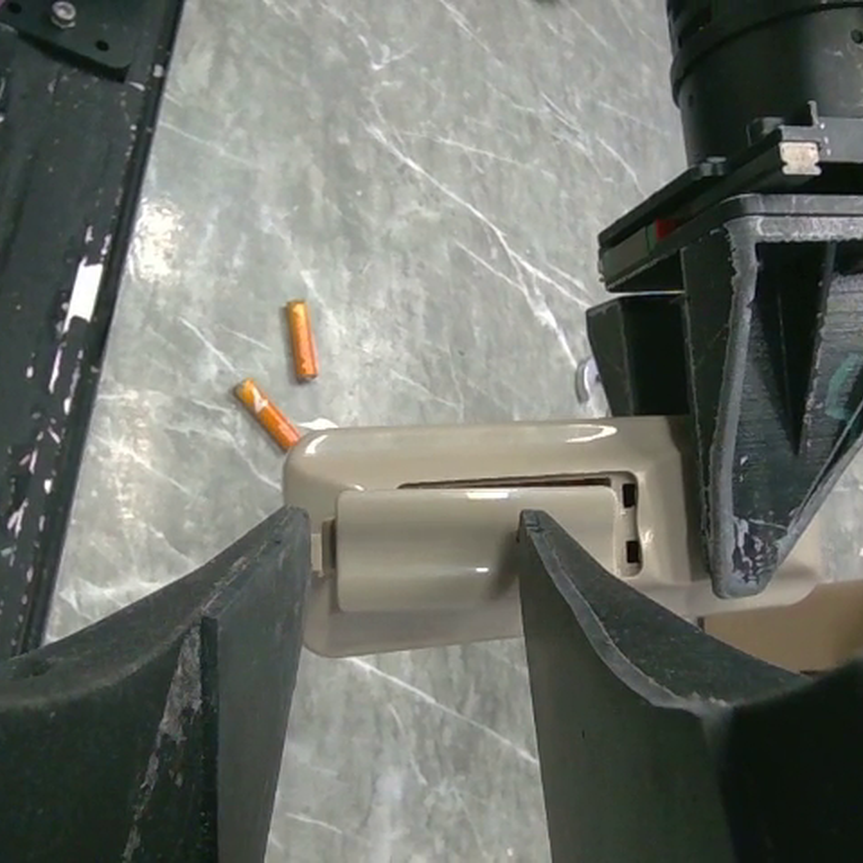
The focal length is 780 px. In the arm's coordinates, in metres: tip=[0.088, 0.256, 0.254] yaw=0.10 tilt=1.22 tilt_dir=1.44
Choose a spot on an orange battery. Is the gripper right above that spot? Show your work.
Orange battery: pixel (301, 337)
Going straight down, the gripper lands at: (388, 532)
Offset right in the picture ≈ 0.064 m, ignoring height (the point only appears left of the landing spot because of the viewpoint)
Offset up in the picture ≈ 0.139 m
Picture right, in the arm's axes = (cos(yaw), sin(yaw)) = (cos(0.10), sin(0.10)) = (0.995, 0.100)
Picture up, in the arm's axes = (-sin(yaw), cos(yaw)) = (-0.100, 0.995)
Move = offset right × picture right + offset up × picture up = 0.064 × (0.995, 0.100) + 0.139 × (-0.100, 0.995) = (0.050, 0.145) m
New position = tip + move = (0.088, 0.256) + (0.050, 0.145) = (0.138, 0.401) m
Length of the move = √(0.050² + 0.145²) = 0.153 m
Lined up (within 0.02 m)? 0.153 ≥ 0.02, so no
